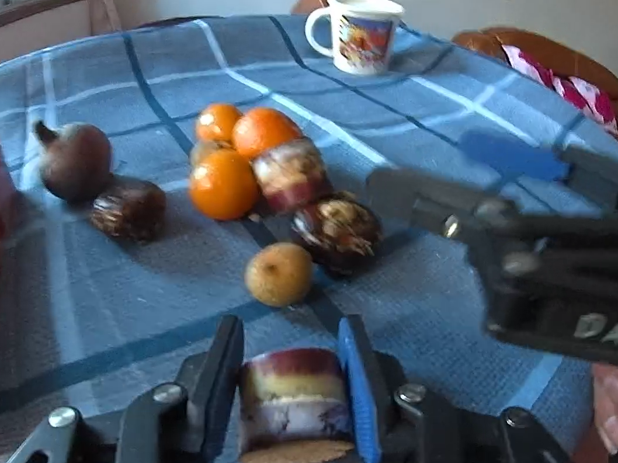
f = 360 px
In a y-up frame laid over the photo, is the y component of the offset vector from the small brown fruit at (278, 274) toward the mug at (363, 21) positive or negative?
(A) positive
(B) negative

(A)

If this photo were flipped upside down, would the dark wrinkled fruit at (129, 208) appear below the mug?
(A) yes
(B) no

(B)

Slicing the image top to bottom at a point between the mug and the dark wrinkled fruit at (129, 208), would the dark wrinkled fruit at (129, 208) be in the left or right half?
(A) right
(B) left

(B)

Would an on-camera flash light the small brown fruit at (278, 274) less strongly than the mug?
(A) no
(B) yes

(A)

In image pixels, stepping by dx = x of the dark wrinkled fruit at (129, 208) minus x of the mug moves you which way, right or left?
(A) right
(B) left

(B)

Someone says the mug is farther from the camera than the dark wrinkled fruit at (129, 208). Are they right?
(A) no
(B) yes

(B)

